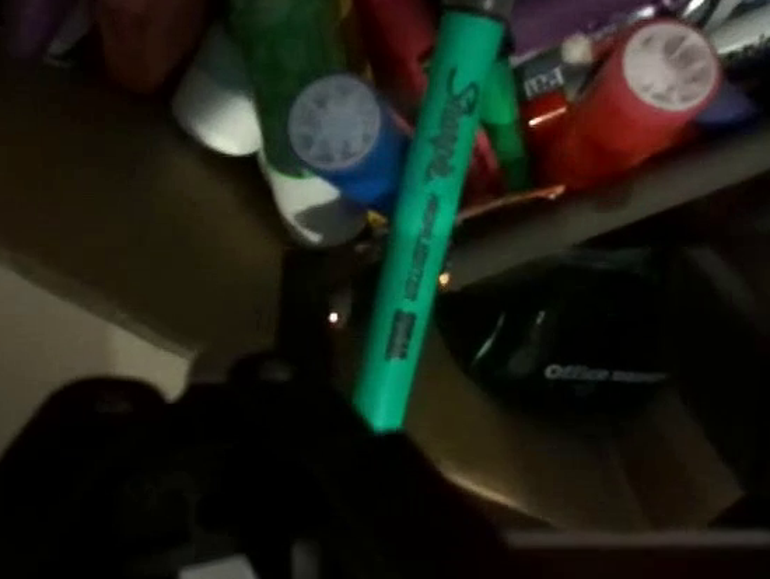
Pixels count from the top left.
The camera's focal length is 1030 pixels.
Moving sideways at a steady speed, the cardboard box at x=13, y=225 would exit the picture quickest by heading which way, left or right?
left
If you stood behind the camera looking the way it points, which hand would be on the side of the cardboard box at x=13, y=225: right or left?
left
